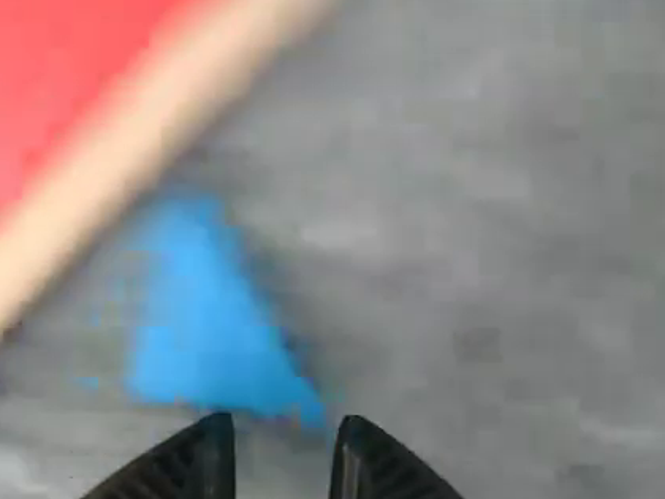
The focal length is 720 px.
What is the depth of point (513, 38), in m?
0.114
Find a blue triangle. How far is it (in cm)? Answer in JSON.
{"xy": [203, 328], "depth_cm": 12.4}
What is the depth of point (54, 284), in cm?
12.0
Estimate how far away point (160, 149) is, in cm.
10.8
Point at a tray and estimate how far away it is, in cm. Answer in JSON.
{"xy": [117, 184], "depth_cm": 10.7}
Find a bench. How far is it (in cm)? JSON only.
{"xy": [561, 263], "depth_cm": 12.5}
